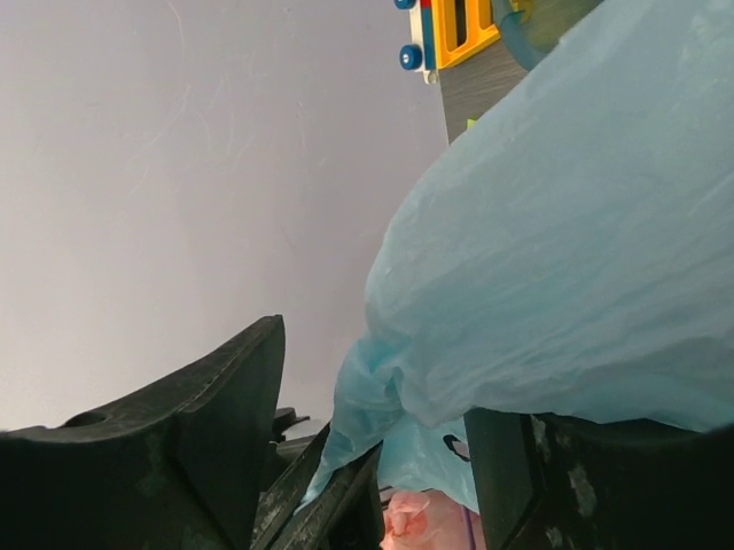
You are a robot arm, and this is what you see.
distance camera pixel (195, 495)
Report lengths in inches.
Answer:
3.1 inches
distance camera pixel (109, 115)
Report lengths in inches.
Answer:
23.6 inches
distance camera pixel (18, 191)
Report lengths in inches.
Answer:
23.0 inches
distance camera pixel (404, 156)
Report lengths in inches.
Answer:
28.2 inches
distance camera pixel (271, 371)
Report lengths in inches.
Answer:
5.3 inches
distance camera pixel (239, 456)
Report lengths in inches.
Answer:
4.1 inches
